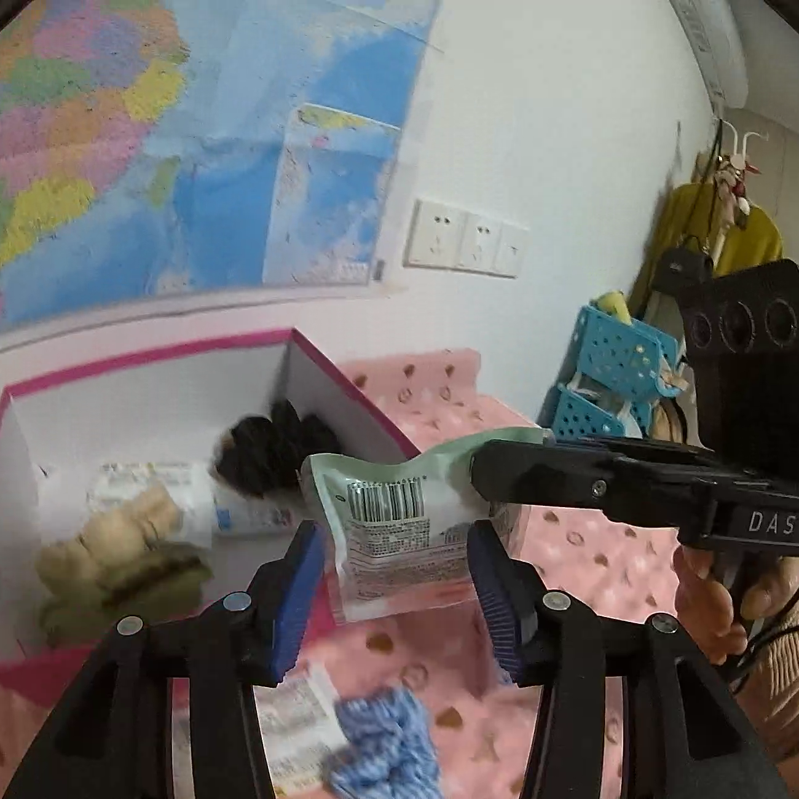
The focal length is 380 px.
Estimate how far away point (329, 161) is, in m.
0.294
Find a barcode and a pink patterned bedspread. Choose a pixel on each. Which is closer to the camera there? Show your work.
Barcode: at (372, 503), depth: about 11.9 cm
Pink patterned bedspread: at (632, 586), depth: about 31.5 cm
Compare the depths: 11.9 < 31.5
Answer: barcode
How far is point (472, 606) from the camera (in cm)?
27.8
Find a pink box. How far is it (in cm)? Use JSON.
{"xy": [168, 403], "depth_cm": 30.7}
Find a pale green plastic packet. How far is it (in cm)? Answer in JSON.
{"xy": [396, 522], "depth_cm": 11.9}
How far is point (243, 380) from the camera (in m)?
0.349
